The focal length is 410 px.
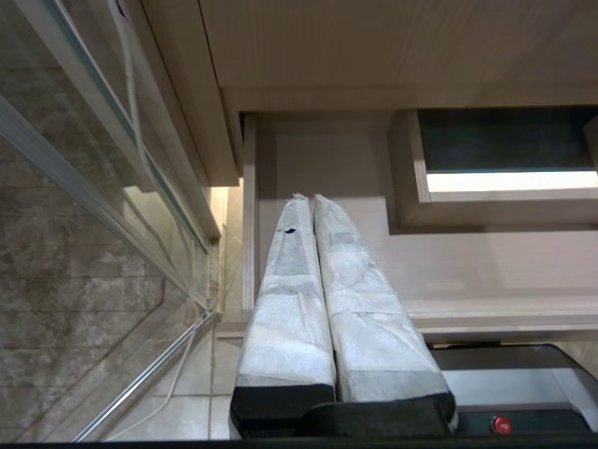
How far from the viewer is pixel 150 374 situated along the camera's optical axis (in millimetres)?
773

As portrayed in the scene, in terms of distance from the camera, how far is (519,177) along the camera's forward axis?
0.762m

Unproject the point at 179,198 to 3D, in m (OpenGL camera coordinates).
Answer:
(-0.194, 0.041, -0.633)

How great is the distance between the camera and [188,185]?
645 millimetres

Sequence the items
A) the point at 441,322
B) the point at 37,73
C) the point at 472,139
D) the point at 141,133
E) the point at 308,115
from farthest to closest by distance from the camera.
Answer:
the point at 472,139, the point at 308,115, the point at 441,322, the point at 141,133, the point at 37,73

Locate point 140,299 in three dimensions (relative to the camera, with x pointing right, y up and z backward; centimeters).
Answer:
(-34.3, -16.0, -83.7)

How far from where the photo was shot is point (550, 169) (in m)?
0.772

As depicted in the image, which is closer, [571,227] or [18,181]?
[571,227]

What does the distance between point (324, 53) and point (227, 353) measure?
0.619 metres

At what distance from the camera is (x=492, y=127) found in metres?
0.804

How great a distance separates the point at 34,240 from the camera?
864mm

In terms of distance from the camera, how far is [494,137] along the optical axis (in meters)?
0.795

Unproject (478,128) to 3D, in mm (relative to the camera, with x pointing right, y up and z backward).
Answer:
(345, 187, -802)

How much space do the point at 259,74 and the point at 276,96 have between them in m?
0.053

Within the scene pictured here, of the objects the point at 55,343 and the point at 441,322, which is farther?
the point at 55,343

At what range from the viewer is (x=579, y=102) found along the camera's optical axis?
60.0 centimetres

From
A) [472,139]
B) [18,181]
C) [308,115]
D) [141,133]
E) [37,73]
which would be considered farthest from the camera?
[18,181]

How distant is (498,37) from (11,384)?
1.006 metres

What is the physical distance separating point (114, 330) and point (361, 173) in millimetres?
590

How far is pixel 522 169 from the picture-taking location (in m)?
0.769

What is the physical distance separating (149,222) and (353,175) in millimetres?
376

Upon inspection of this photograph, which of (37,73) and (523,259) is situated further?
(523,259)

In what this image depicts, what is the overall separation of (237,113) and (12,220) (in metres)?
0.663
